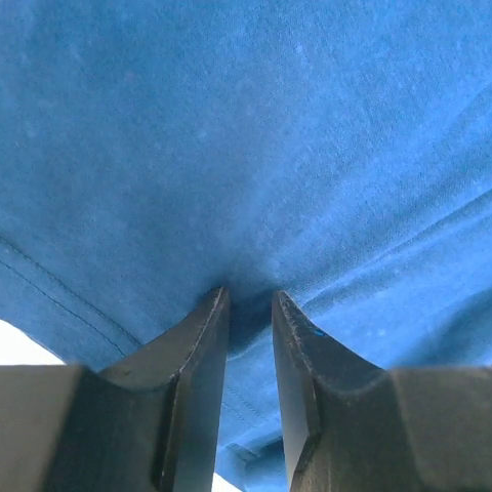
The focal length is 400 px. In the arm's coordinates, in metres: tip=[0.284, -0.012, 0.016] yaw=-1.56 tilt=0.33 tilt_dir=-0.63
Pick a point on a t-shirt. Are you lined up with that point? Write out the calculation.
T-shirt: pixel (375, 159)
Where the gripper would land: (248, 298)
Error right in the picture: about 0.041 m
Error up in the picture: about 0.052 m
Picture right, in the arm's axes = (cos(yaw), sin(yaw)) = (cos(-1.56), sin(-1.56)) = (0.011, -1.000)
Picture up, in the arm's axes = (-sin(yaw), cos(yaw)) = (1.000, 0.011)
Move = error right * picture right + error up * picture up = 0.041 * (0.011, -1.000) + 0.052 * (1.000, 0.011) = (0.052, -0.040) m
Target = tip + move = (0.284, -0.012) + (0.052, -0.040) = (0.336, -0.052) m
Length of the move = sqrt(0.052^2 + (-0.040)^2) = 0.066 m
Lined up (within 0.02 m)? 0.066 >= 0.02, so no
